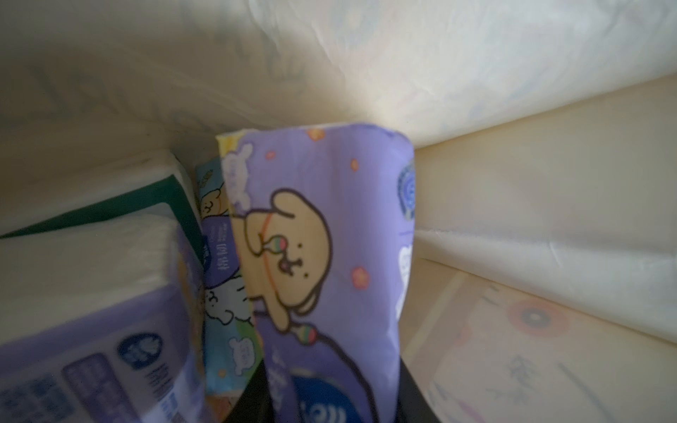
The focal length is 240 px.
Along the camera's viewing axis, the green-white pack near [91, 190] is 10.4 centimetres out.
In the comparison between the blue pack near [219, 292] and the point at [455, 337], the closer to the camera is the blue pack near [219, 292].
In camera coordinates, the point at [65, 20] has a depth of 7.7 centimetres.
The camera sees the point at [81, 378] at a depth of 6.6 centimetres.
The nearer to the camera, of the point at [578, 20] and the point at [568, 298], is the point at [578, 20].
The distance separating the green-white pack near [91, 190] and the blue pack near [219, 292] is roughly 7.0 centimetres.
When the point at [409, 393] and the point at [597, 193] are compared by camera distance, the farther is the point at [597, 193].
